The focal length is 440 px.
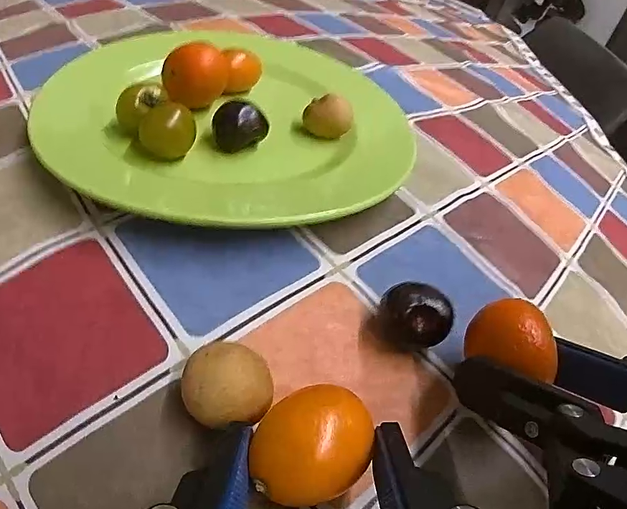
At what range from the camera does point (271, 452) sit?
3.93 inches

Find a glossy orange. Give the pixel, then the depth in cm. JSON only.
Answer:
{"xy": [311, 445], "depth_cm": 10.0}

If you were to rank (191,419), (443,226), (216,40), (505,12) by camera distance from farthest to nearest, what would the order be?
(505,12)
(216,40)
(443,226)
(191,419)

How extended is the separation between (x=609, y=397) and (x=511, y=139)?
28.4 cm

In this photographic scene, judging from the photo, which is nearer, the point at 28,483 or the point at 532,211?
the point at 28,483

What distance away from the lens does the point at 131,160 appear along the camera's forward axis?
20.1 centimetres

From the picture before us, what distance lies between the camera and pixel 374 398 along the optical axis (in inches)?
5.98

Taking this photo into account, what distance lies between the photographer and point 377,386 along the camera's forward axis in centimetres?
15.6

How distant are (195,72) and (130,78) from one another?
0.204 feet

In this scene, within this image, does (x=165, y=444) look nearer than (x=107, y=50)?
Yes

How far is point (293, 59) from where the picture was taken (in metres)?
0.305

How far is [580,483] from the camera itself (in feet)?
0.227

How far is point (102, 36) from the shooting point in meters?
0.323

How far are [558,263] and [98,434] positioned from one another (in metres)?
0.262

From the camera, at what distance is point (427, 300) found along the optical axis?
0.161 meters

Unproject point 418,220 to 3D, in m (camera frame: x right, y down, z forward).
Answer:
(0.056, -0.019, 0.232)

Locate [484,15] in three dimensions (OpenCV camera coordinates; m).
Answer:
(0.419, -0.617, 0.936)

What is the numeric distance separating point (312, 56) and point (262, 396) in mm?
269
